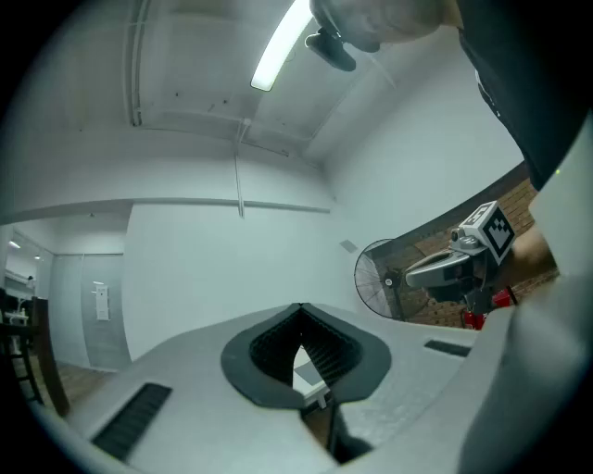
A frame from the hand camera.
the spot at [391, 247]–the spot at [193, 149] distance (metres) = 2.50
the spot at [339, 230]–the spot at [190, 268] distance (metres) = 1.76
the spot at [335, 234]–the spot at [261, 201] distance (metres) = 1.08
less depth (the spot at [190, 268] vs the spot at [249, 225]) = spot at [190, 268]
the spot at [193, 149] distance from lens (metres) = 1.25
